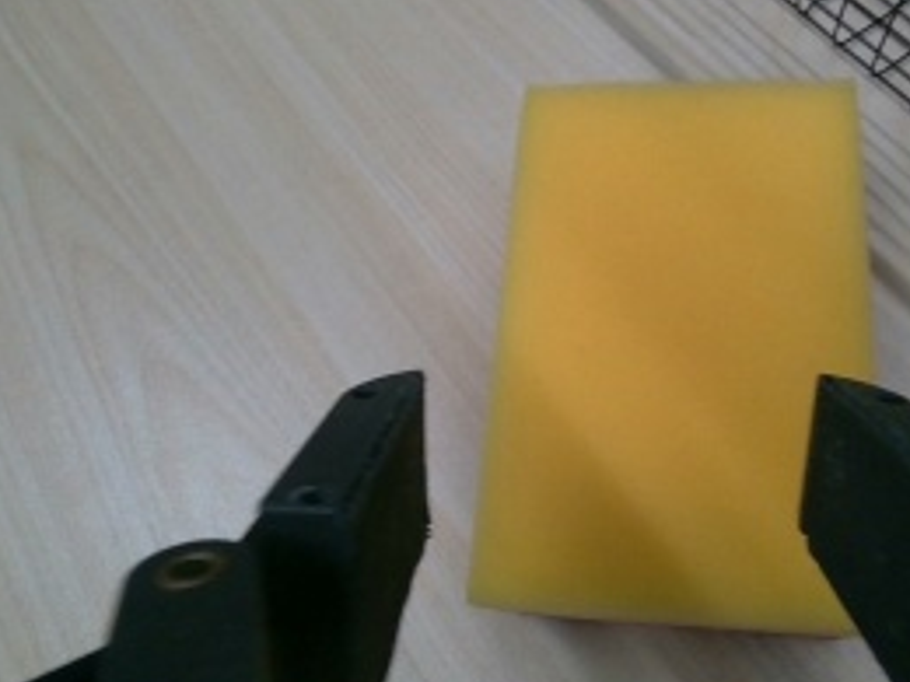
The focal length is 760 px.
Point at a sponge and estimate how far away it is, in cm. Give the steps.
Pixel: (684, 334)
Edges: (661, 621), (698, 84)
Size in the image = √((698 - 661)² + (621 - 84)²) = 538 px
Real size ≈ 10.5 cm
Distance = focal length · real size / size in the image = 760 · 10.5 / 538 = 14.8 cm
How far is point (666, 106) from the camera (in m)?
0.15
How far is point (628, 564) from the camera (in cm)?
13.1
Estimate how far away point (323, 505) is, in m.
0.07
